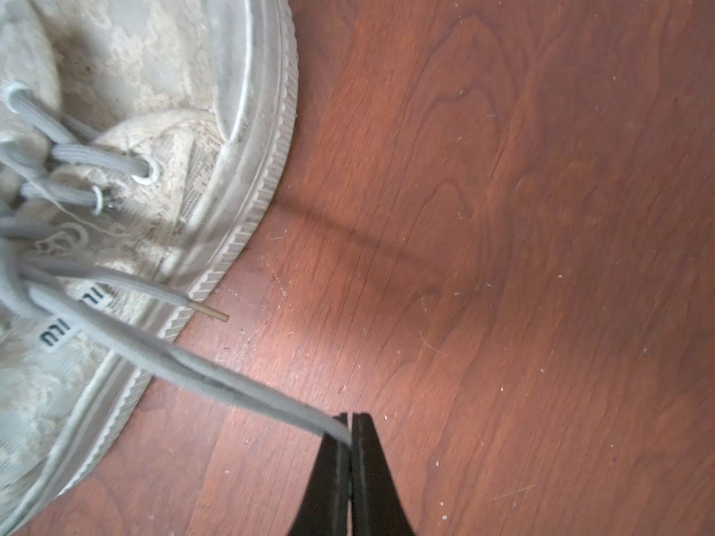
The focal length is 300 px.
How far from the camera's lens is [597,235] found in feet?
0.532

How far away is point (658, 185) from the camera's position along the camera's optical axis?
0.532 ft

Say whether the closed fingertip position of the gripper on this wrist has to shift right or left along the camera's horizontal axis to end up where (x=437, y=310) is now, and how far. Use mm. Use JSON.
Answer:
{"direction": "right", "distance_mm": 43}

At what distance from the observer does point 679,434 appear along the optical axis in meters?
0.181

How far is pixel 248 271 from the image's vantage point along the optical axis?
14.6cm

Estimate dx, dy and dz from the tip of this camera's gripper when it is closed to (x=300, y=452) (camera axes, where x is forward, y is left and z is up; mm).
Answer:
(63, 29, -41)

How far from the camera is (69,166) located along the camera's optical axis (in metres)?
0.098

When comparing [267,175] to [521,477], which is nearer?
[267,175]

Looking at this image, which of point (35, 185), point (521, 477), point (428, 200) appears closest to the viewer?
point (35, 185)

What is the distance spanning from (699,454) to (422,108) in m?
0.248

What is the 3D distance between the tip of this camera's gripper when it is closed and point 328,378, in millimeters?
62

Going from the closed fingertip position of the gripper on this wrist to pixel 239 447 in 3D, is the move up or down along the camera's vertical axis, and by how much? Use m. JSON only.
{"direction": "down", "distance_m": 0.038}

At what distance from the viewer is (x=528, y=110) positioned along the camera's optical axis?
0.496 ft

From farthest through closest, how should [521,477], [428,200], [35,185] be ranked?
[521,477] > [428,200] > [35,185]

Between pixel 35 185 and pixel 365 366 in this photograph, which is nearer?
pixel 35 185

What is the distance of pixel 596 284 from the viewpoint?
16.5cm

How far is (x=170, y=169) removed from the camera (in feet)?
0.332

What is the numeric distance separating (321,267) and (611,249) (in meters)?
0.155

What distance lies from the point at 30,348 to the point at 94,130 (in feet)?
0.231

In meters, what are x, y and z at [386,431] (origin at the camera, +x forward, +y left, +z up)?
(0.163, -0.015, -0.082)

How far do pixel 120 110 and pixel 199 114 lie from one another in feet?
0.107

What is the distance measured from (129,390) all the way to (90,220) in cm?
6.8

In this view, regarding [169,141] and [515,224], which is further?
[515,224]

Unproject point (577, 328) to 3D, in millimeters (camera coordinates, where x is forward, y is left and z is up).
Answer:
(167, -120, -31)

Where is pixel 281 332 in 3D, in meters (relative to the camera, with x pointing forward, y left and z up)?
(0.151, 0.039, -0.030)

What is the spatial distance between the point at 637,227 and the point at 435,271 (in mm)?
112

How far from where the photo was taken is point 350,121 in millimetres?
143
